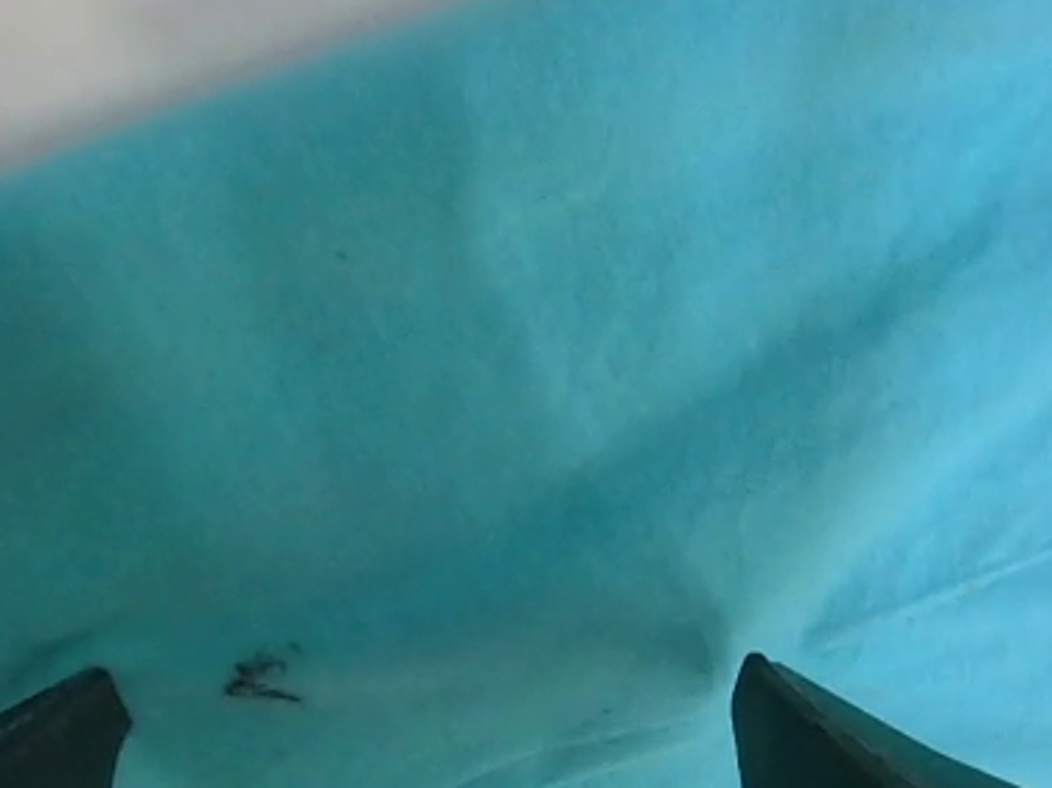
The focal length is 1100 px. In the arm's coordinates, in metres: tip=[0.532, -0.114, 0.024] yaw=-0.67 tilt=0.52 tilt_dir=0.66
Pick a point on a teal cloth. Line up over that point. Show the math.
Teal cloth: at (800, 281)
Where the gripper would land: (408, 662)
Offset right in the picture ≈ 0.052 m
Offset up in the picture ≈ 0.052 m
Picture right, in the arm's axes = (cos(yaw), sin(yaw)) = (cos(-0.67), sin(-0.67)) = (0.784, -0.621)
Picture up, in the arm's axes = (-sin(yaw), cos(yaw)) = (0.621, 0.784)
Move = offset right · picture right + offset up · picture up = 0.052 · (0.784, -0.621) + 0.052 · (0.621, 0.784) = (0.073, 0.008) m
Goal = tip + move = (0.532, -0.114) + (0.073, 0.008) = (0.605, -0.106) m
Distance to move = √(0.073² + 0.008²) = 0.073 m
Lined up before the move (within 0.02 m)? 0.073 ≥ 0.02, so no
